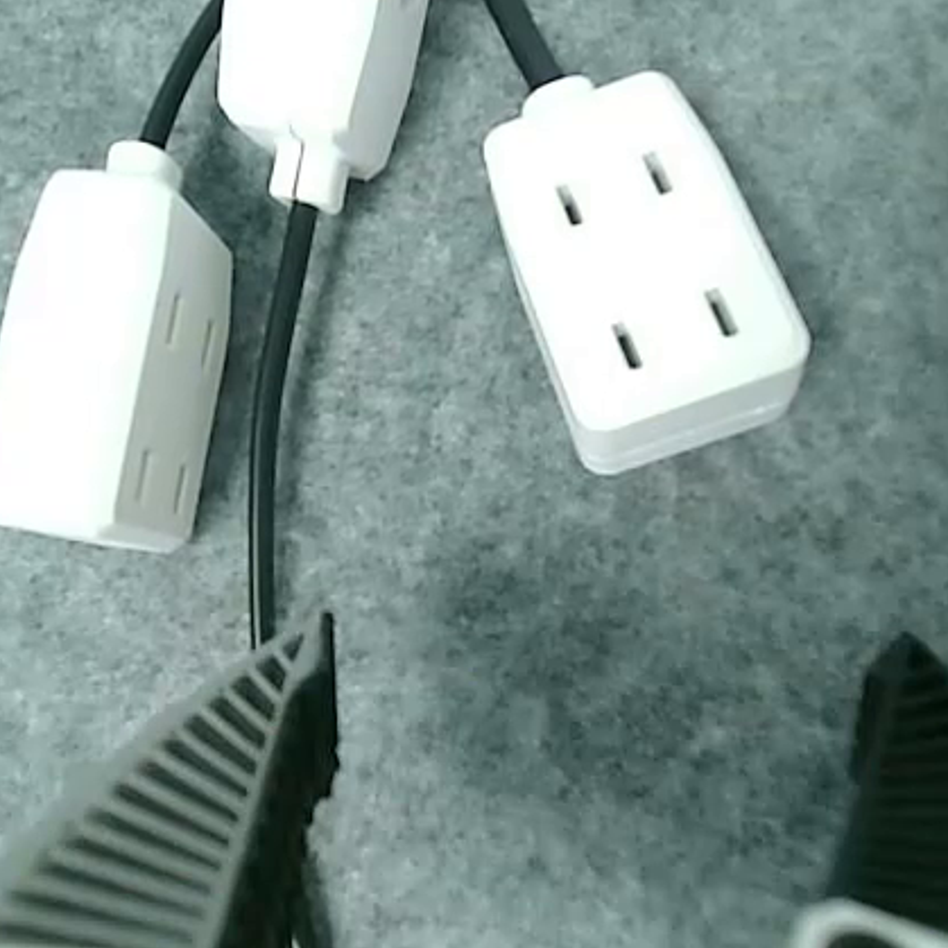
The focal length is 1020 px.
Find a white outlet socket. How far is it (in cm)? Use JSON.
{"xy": [648, 265], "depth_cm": 12.8}
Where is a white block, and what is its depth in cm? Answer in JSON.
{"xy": [322, 28], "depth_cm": 13.3}
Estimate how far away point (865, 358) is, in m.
0.147
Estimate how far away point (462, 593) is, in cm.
15.0
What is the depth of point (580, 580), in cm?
14.8
